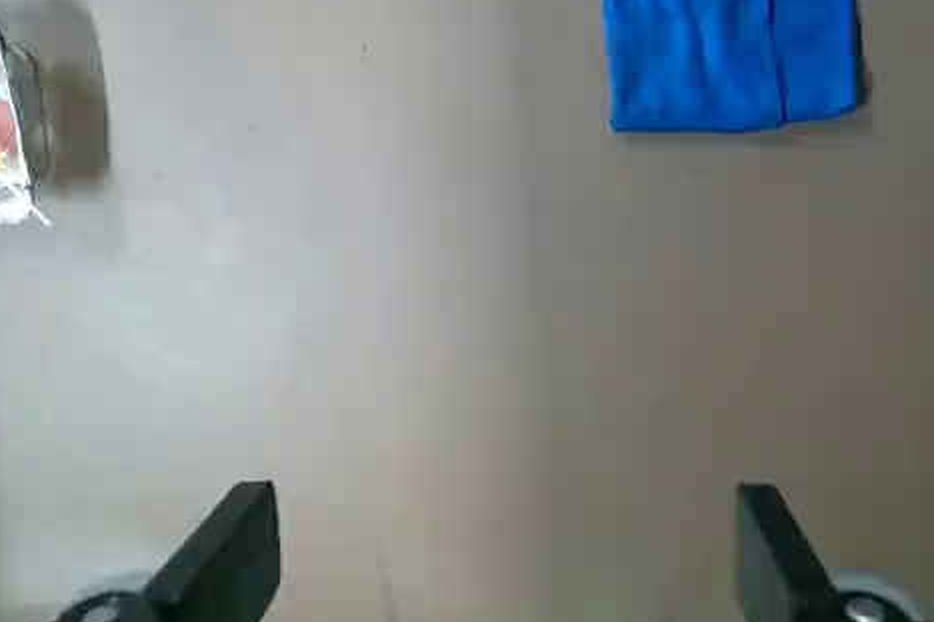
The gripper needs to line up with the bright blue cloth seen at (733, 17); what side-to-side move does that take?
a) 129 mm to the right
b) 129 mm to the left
a) 129 mm to the right
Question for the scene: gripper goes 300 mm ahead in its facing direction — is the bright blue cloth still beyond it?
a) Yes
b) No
a) Yes
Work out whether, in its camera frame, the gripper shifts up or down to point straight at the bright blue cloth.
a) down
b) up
b) up
